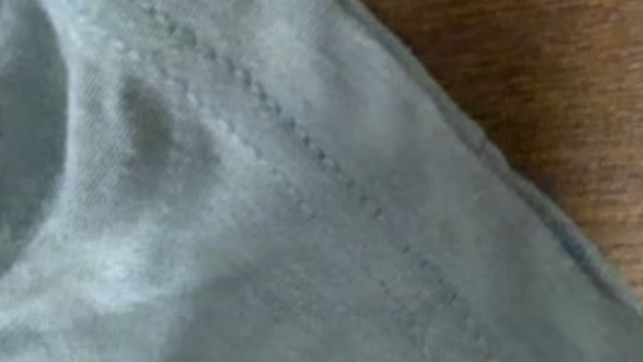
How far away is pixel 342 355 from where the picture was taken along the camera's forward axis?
10.2 cm

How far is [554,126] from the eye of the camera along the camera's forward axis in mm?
97

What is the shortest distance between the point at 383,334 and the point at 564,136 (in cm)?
3.4

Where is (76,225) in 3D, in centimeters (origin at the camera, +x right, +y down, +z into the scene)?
(-3.3, 0.6, 10.6)

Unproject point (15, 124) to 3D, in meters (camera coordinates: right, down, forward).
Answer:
(-0.041, -0.008, 0.107)

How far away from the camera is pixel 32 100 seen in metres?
0.106

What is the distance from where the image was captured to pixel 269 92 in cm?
9.8

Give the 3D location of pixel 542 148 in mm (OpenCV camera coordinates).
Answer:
(28, -4, 98)

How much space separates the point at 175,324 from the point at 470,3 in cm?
5.7

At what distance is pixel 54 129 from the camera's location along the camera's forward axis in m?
0.106

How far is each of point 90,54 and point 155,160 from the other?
1.6 centimetres

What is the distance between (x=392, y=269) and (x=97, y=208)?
0.040 metres

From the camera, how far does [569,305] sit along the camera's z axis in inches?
3.77

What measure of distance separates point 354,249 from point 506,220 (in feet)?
0.063

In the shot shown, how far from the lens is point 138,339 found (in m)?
0.108

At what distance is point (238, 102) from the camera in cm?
9.9

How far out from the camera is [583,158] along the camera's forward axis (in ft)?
0.318
